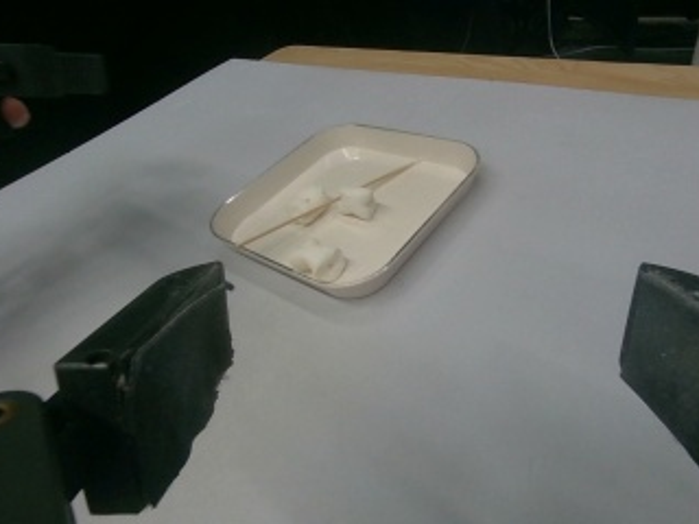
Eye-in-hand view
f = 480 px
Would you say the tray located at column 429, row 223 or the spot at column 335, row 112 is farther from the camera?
That's the spot at column 335, row 112.
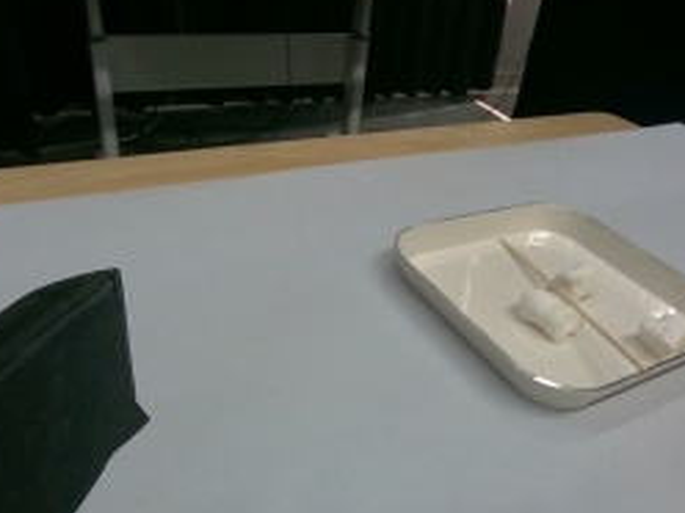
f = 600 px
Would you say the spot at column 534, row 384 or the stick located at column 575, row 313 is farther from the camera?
That's the stick located at column 575, row 313.
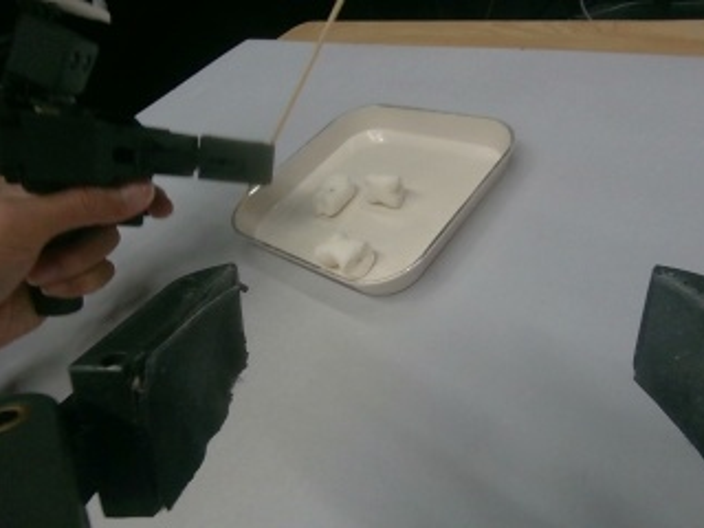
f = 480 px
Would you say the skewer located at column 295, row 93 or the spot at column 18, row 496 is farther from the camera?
That's the skewer located at column 295, row 93.
